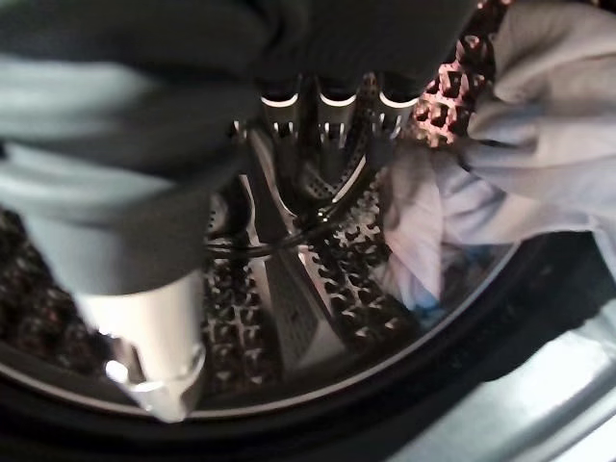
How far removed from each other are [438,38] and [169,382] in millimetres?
111

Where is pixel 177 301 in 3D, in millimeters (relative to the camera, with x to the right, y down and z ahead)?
(-29, 14, 77)

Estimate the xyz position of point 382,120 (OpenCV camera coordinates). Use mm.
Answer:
(35, -49, 119)

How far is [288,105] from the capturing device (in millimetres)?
120

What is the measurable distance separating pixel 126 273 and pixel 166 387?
0.040 metres

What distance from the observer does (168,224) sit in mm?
65

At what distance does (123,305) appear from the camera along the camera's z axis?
72 mm

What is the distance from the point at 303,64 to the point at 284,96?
48 millimetres

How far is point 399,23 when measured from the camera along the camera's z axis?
6.2 cm

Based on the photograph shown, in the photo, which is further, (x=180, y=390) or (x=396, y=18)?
(x=180, y=390)

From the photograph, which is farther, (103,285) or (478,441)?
(478,441)

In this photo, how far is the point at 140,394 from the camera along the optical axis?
0.087 meters

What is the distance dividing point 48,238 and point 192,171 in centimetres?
3.2

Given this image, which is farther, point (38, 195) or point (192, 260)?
point (192, 260)

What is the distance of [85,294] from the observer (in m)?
0.069

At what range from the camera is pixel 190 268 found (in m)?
0.076

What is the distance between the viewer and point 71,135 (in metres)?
0.048
